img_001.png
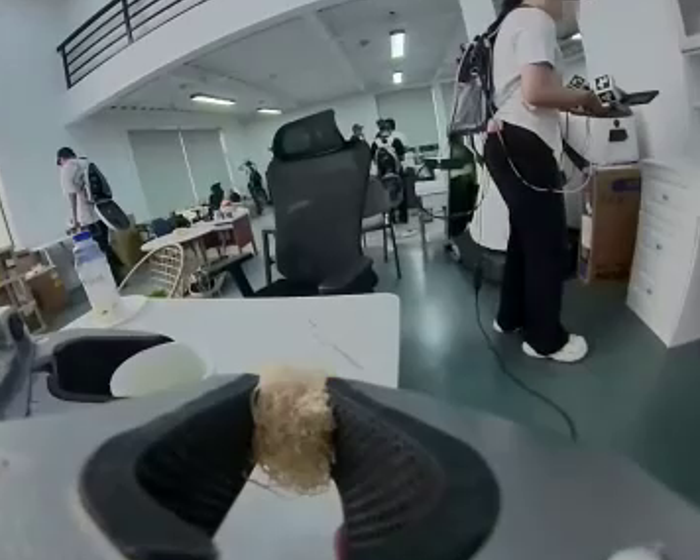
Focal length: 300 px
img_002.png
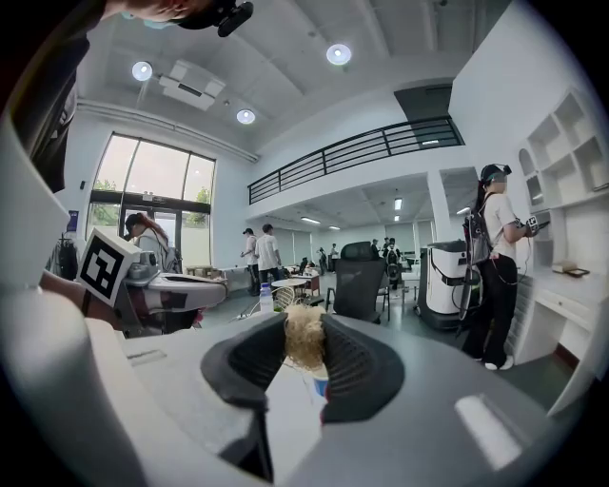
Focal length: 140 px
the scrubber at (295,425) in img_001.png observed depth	0.1 meters
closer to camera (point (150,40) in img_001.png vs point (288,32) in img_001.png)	point (150,40) in img_001.png
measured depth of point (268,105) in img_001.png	4.7 meters
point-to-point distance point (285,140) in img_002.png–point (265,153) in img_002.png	1.0 meters
